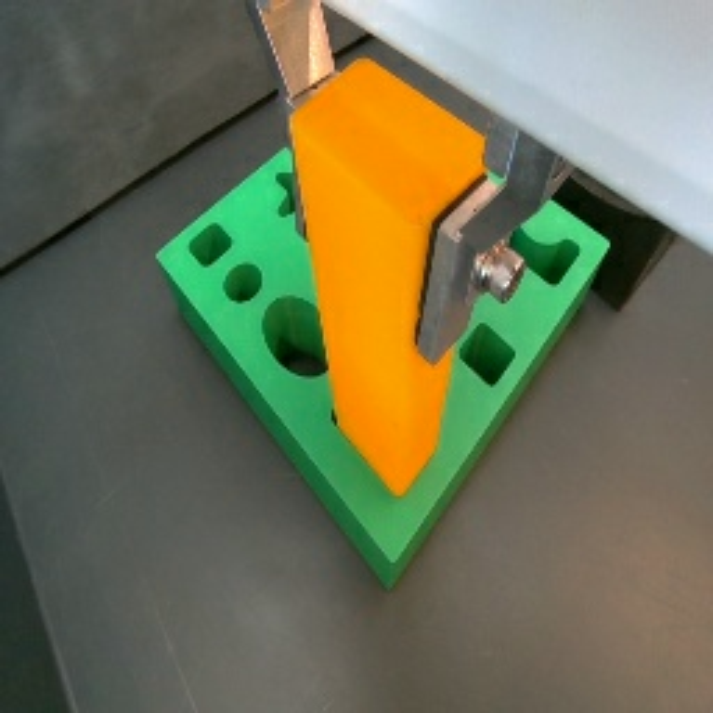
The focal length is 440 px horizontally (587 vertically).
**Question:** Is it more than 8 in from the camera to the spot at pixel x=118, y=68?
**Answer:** yes

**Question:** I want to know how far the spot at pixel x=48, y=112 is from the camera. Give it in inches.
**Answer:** roughly 14.9 in

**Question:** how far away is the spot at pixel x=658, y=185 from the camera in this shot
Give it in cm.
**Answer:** roughly 6.4 cm

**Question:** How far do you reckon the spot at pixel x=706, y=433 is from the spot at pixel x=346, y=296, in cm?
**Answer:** roughly 28.9 cm

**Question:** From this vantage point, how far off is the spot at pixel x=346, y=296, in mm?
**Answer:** roughly 151 mm

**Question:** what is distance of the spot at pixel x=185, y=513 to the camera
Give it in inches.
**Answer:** roughly 11.2 in

